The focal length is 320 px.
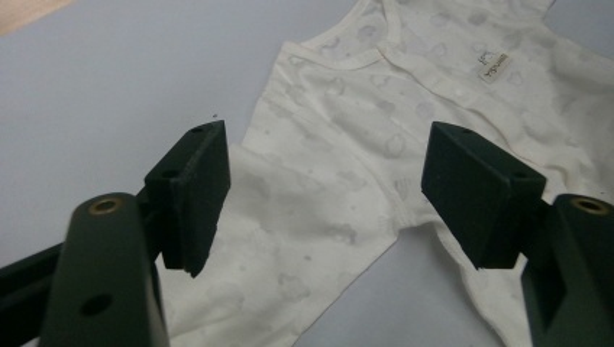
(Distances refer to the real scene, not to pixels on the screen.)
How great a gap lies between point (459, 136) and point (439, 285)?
120 mm

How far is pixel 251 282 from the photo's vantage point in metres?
0.17

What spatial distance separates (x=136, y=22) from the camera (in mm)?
253

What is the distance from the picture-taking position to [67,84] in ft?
0.73

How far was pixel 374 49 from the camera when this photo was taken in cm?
25.9

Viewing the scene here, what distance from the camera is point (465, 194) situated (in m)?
0.09

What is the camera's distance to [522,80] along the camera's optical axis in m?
0.26

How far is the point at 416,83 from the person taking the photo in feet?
0.81

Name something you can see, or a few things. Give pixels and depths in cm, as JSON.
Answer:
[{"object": "small label", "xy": [495, 67], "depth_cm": 26.3}, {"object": "romper", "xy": [341, 165], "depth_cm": 21.2}]

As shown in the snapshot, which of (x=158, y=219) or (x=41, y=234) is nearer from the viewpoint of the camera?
(x=158, y=219)

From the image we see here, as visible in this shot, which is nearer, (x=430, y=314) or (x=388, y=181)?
(x=430, y=314)

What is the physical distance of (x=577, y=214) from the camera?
0.07 m

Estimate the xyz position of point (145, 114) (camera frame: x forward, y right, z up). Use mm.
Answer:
(216, -112, 41)

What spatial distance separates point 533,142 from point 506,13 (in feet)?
0.48

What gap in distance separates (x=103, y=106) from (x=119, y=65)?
1.48 inches

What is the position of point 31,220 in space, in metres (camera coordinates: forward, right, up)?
(0.179, -0.158, -0.027)

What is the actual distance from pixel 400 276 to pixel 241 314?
3.65 inches

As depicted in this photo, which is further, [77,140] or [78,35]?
[78,35]
